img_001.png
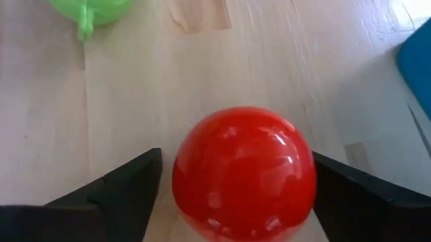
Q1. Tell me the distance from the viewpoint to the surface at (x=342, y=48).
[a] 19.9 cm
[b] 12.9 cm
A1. b

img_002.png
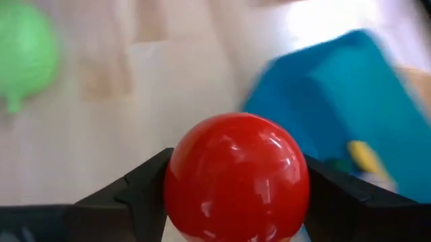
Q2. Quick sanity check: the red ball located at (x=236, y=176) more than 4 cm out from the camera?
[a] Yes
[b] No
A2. a

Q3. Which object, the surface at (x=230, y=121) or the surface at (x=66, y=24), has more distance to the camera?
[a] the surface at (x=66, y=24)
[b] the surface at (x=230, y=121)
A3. a

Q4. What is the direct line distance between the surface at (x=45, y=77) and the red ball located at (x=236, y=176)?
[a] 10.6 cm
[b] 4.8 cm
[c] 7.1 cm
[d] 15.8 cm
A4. d

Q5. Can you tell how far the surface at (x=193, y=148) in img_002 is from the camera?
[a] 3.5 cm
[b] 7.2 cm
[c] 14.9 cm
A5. b

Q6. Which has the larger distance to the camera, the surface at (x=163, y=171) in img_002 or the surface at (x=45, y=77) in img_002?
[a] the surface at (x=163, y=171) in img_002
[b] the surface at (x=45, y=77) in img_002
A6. b

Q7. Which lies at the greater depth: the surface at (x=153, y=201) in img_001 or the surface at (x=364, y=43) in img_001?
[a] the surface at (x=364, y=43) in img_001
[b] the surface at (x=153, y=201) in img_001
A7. a

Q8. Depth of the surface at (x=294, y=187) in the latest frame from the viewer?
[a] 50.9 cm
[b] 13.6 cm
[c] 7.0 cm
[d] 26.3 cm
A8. c

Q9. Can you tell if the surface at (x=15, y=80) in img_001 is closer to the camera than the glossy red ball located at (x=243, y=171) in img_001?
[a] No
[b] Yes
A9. a

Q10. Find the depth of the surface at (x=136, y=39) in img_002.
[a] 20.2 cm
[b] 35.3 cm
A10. a

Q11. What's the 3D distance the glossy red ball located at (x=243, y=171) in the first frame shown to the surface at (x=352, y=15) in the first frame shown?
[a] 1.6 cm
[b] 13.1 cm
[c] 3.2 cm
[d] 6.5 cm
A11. b

